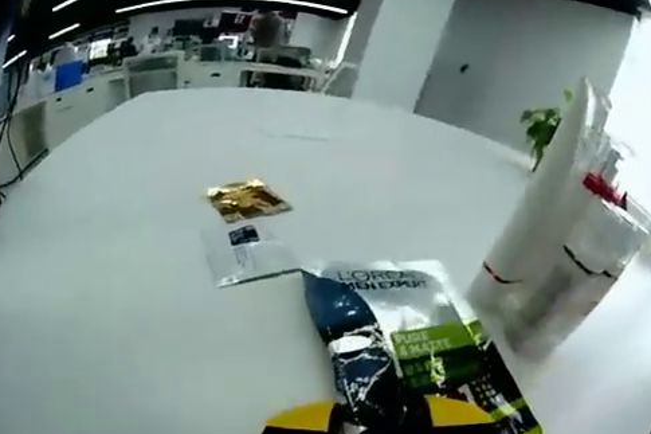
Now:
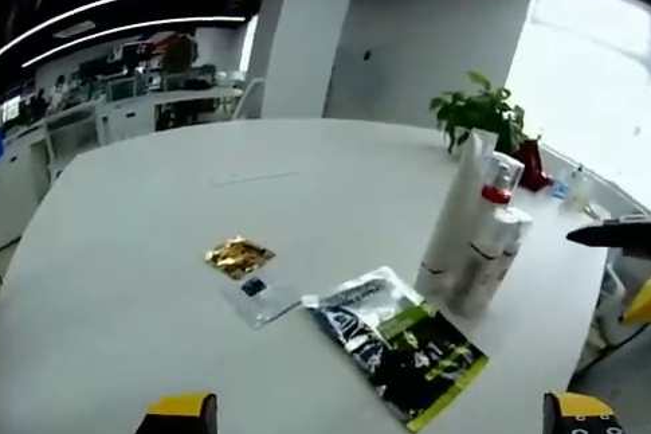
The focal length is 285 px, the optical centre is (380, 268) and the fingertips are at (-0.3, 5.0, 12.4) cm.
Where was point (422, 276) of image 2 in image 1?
[480, 282]
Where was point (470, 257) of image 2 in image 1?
[557, 267]
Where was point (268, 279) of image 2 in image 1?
[266, 233]
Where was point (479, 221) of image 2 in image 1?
[579, 217]
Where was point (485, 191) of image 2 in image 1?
[588, 181]
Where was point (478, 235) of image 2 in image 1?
[576, 236]
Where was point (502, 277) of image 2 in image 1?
[588, 312]
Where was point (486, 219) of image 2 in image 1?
[588, 217]
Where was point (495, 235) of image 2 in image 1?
[598, 242]
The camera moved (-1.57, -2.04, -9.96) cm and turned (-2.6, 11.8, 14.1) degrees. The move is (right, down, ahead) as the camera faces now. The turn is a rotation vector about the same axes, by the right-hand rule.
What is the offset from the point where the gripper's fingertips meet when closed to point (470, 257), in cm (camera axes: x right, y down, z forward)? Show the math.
In image 1: (557, 267)
Lens distortion: too large to triangulate
Depth by eye: about 27.5 cm
Right of the camera: about 9.0 cm
Down from the camera: about -1.1 cm
From the fingertips = (right, down, depth) - fingertips = (9.0, -1.1, 27.5) - (-0.3, 5.0, 12.4) = (9.3, -6.1, 15.1) cm
Would closing now pinch that exact spot? no
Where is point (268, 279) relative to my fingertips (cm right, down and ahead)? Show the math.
In image 1: (266, 233)
Lens distortion: small
Corrected for the turn = (266, 233) rotated by (2.6, -11.8, -14.1) degrees = (183, 255)
Parallax in x = 183 - 268 = -85 px
Pixels from centre = 183 - 380 = -197 px
Depth = (focal length * move right - pixels from centre * move ahead) / parallax = (285 * (-1.57) - (-197) * (-9.96)) / (-85) = (-447.45 - 1962.12) / (-85) = -2409.57 / (-85) = 28.3 cm
Right of the camera: about -11.8 cm
Down from the camera: about 1.1 cm
From the fingertips = (right, down, depth) - fingertips = (-11.8, 1.1, 28.3) - (-0.3, 5.0, 12.4) = (-11.5, -3.9, 15.9) cm
Would closing now pinch that exact spot? no
